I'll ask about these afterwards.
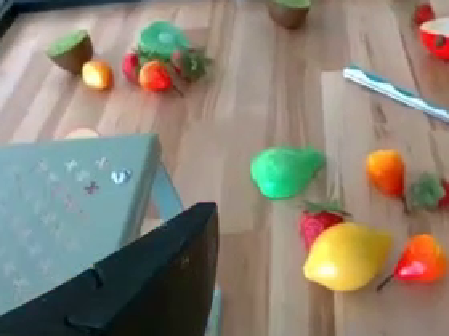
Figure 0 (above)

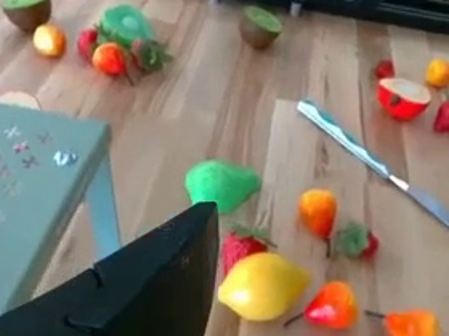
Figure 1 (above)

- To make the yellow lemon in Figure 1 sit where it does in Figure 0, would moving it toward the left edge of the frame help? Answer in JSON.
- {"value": "no"}
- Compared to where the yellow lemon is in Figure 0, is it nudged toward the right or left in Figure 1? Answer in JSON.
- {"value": "left"}
